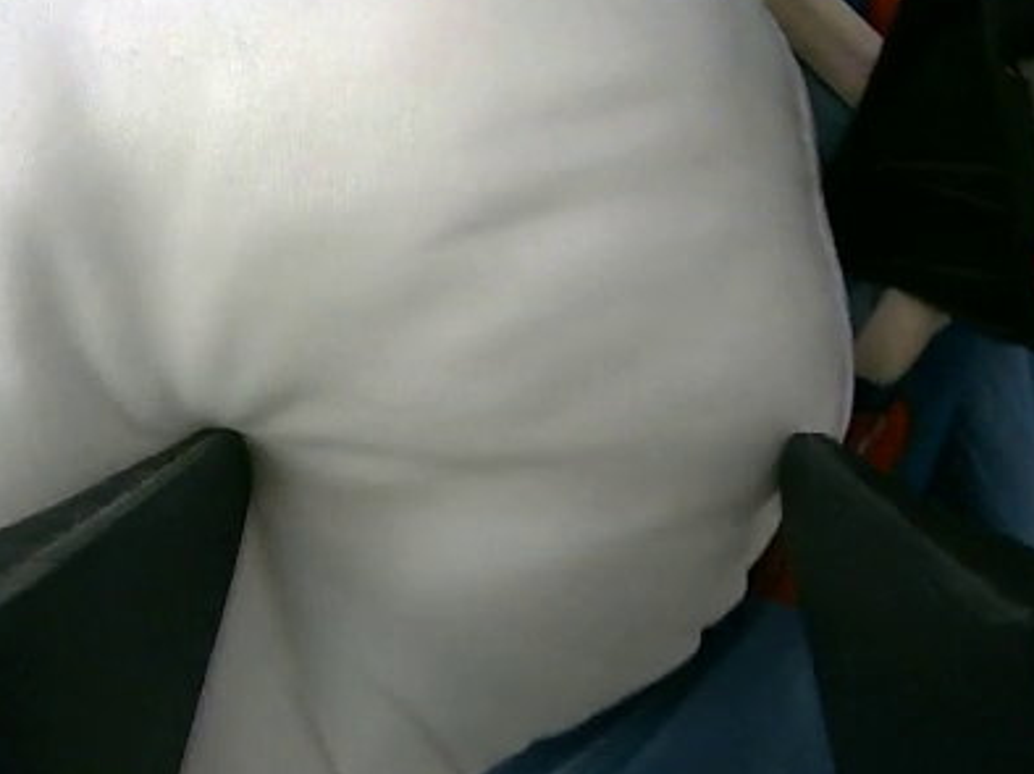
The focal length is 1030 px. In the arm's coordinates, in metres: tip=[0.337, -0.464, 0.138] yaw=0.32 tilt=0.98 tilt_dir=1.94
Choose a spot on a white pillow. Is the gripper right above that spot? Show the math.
White pillow: at (198, 69)
Where the gripper would land: (512, 450)
Gap right in the image ≈ -0.035 m
Gap up in the image ≈ 0.046 m
Image right, in the arm's axes = (cos(yaw), sin(yaw)) = (cos(0.32), sin(0.32)) = (0.949, 0.315)
Image up, in the arm's axes = (-sin(yaw), cos(yaw)) = (-0.315, 0.949)
Move = gap right * image right + gap up * image up = -0.035 * (0.949, 0.315) + 0.046 * (-0.315, 0.949) = (-0.048, 0.033) m
Goal = tip + move = (0.337, -0.464) + (-0.048, 0.033) = (0.289, -0.431) m
Length of the move = sqrt((-0.048)^2 + 0.033^2) = 0.058 m
Lined up (within 0.02 m)? 0.058 >= 0.02, so no
